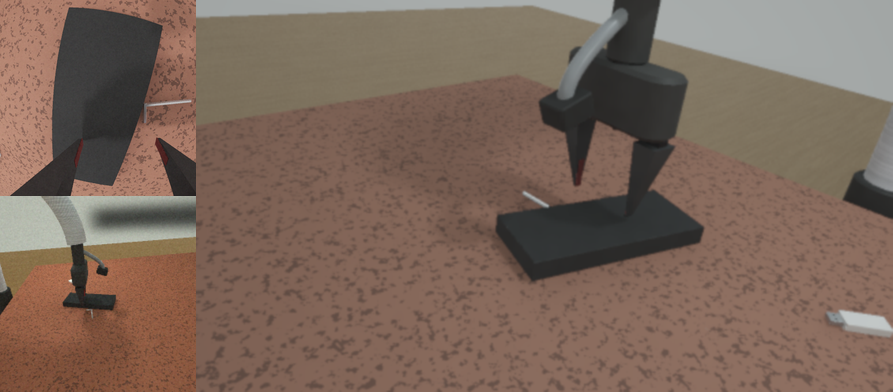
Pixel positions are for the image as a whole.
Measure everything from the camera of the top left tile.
- hand lateral shift for the hex key at (161, 104): 5 centimetres to the right.
- the hex key at (161, 104) offset above or below gripper aim (wrist camera): 3 centimetres up.
- the hex key at (161, 104) distance to camera: 13 centimetres.
